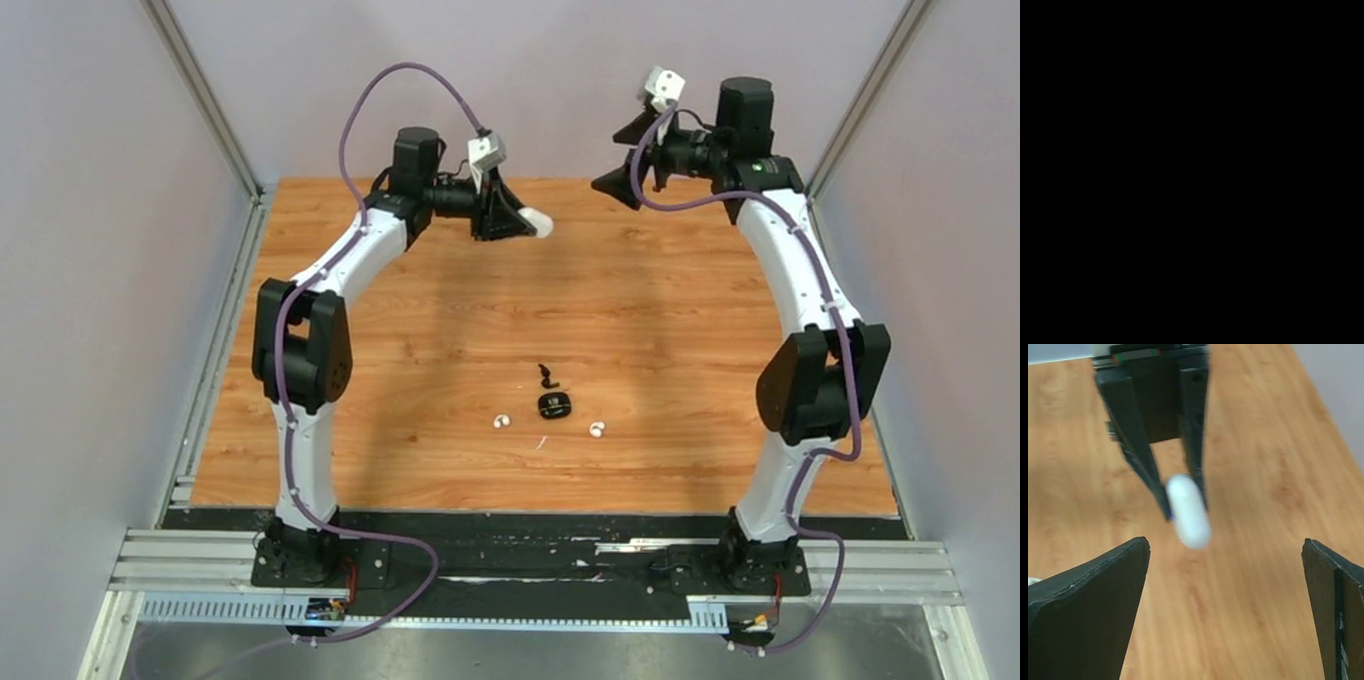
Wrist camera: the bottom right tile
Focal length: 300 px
Q1. How far is the case at (x=1189, y=511) from where the fingertips are?
[a] 5 cm [b] 14 cm [c] 10 cm [d] 7 cm
A1. [c] 10 cm

